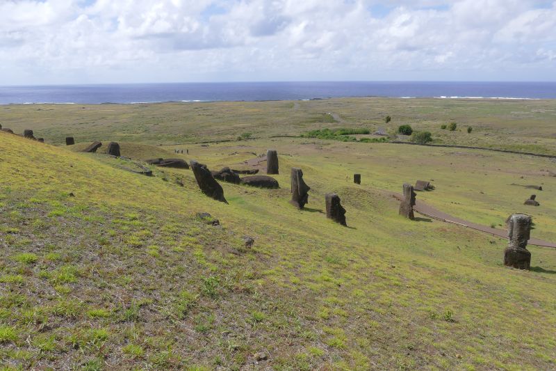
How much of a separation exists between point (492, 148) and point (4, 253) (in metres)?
83.6

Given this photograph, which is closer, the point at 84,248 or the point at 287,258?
the point at 84,248

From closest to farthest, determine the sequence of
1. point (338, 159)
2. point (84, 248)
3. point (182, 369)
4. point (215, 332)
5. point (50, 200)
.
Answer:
point (182, 369) → point (215, 332) → point (84, 248) → point (50, 200) → point (338, 159)

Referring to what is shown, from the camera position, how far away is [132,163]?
3234 cm

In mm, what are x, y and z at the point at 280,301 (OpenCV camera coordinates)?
(76, 3623, 12766)

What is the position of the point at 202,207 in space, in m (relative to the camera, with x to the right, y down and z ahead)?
(-4.25, 1.25, 22.91)

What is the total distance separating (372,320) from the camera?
12836 mm

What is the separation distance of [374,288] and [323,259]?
2795mm

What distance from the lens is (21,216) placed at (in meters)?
14.1

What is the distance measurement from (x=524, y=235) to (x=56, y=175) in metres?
26.1

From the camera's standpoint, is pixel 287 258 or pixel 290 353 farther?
pixel 287 258

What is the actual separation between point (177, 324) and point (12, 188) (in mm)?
11299

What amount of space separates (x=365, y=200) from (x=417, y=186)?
12.6 meters

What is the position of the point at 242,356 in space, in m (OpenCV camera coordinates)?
(-0.82, 4.00, 9.55)

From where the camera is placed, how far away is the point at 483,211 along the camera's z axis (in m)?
36.4

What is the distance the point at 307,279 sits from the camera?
593 inches

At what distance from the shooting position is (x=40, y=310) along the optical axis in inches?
364

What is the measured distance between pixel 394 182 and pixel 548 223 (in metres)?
17.6

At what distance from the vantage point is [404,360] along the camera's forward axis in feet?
35.9

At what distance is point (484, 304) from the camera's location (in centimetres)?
1611

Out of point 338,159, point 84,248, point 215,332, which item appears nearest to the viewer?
point 215,332

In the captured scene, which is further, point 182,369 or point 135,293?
point 135,293

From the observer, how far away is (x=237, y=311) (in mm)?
11586
